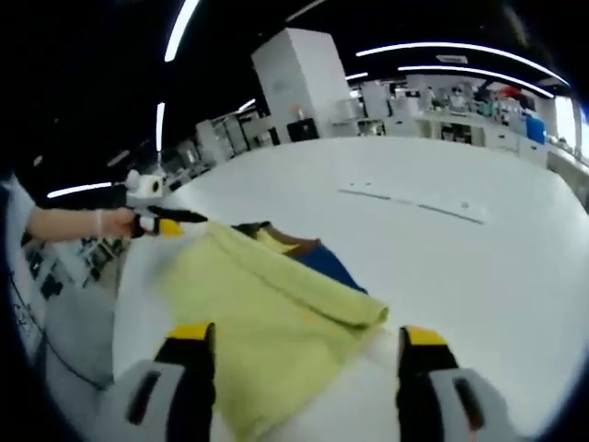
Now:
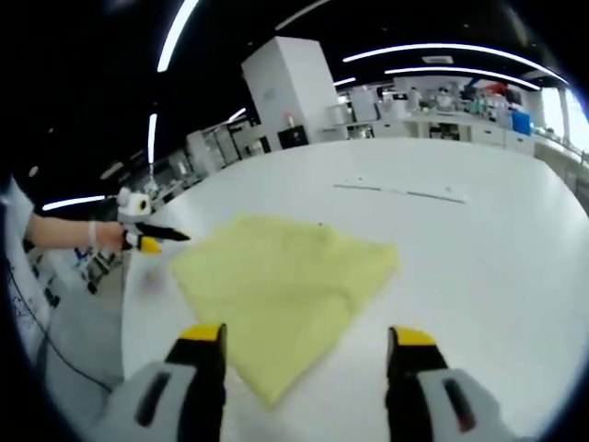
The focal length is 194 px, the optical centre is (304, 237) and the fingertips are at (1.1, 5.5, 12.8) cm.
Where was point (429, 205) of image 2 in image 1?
[442, 225]
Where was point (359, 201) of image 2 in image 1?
[363, 213]
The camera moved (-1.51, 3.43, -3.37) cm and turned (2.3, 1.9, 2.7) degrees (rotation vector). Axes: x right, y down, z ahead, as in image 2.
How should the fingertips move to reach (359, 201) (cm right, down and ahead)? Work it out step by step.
Same point in image 1: (363, 213)
Lens distortion: too large to triangulate
Depth ≈ 34.6 cm
Right of the camera ≈ 10.3 cm
Down from the camera ≈ -6.7 cm
From the fingertips = (right, down, depth) - fingertips = (10.3, -6.7, 34.6) - (1.1, 5.5, 12.8) = (9.2, -12.2, 21.8) cm
If I closed now, would that point be between the fingertips? no
